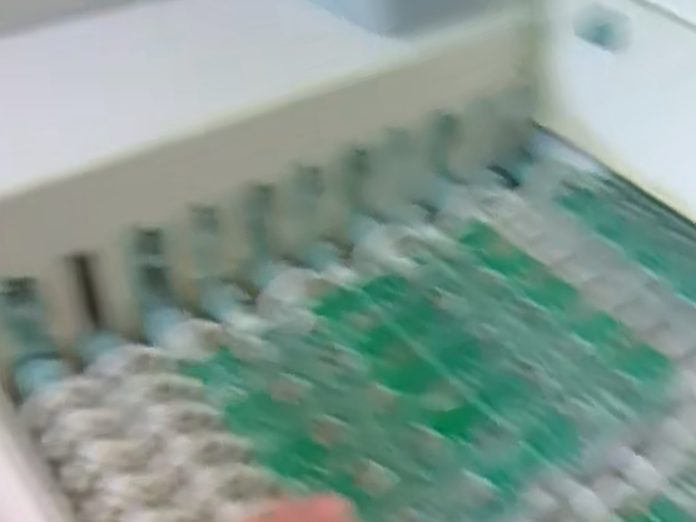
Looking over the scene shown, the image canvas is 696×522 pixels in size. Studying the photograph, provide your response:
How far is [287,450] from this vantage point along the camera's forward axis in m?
0.45

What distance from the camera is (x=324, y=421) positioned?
0.46m

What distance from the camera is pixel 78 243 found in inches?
19.31

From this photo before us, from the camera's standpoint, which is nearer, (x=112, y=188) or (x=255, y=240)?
(x=112, y=188)

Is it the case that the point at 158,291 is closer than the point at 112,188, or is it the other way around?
the point at 112,188

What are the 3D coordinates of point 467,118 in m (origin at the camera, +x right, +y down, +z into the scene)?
(0.084, -0.100, 0.641)

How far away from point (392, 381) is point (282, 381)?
5.7 cm

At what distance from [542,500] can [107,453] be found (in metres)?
0.21

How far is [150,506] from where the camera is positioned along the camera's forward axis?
1.431ft

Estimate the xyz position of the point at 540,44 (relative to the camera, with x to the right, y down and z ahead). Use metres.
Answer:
(0.132, -0.149, 0.621)

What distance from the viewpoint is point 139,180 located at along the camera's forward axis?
491 millimetres

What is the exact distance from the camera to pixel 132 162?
48.0cm

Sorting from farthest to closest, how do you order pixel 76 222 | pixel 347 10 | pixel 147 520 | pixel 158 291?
pixel 347 10 > pixel 158 291 > pixel 76 222 > pixel 147 520

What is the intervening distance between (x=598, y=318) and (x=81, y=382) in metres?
0.28

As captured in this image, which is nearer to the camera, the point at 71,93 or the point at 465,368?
the point at 465,368

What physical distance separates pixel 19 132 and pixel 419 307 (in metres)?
0.28

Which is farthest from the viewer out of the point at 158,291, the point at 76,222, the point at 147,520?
the point at 158,291

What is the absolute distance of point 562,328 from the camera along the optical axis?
0.51 meters

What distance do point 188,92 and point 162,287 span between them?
14.5 centimetres

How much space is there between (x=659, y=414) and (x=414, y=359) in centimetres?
13.1

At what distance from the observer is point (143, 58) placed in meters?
0.59

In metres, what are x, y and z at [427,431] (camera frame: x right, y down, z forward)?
(0.039, 0.083, 0.453)

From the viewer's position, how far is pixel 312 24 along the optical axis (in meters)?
0.60
